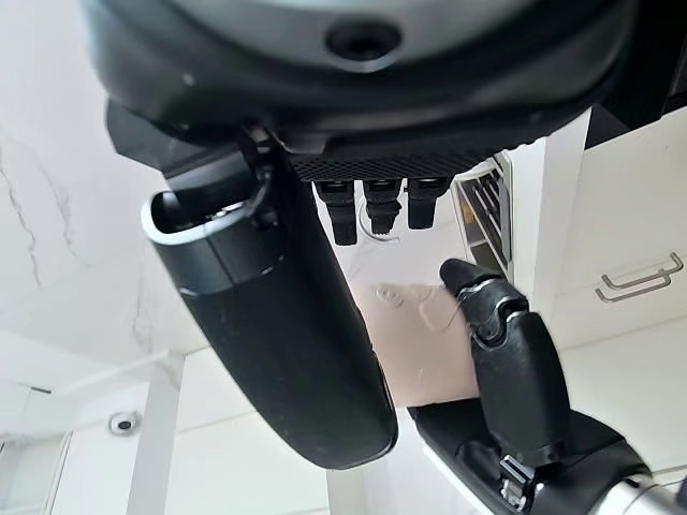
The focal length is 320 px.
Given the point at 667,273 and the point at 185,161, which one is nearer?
the point at 185,161

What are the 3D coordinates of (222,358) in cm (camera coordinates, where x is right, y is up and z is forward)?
(-2.9, -2.2, 7.9)

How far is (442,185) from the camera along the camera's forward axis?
0.359 ft

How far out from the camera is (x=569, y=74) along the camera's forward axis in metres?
0.05

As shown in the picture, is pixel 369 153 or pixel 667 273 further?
pixel 667 273

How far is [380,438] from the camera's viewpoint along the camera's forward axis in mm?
103

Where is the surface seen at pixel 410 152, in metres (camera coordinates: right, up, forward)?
(0.014, 0.024, 0.067)

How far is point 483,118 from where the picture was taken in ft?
0.19

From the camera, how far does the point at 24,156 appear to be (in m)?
0.73

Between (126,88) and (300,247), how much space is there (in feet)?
0.13

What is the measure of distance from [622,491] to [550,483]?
0.099 feet

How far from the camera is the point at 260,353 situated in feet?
0.25

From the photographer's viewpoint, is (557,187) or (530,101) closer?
(530,101)

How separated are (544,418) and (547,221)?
362mm

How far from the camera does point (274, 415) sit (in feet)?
0.29

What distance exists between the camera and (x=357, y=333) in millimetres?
87

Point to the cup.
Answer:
[419,333]
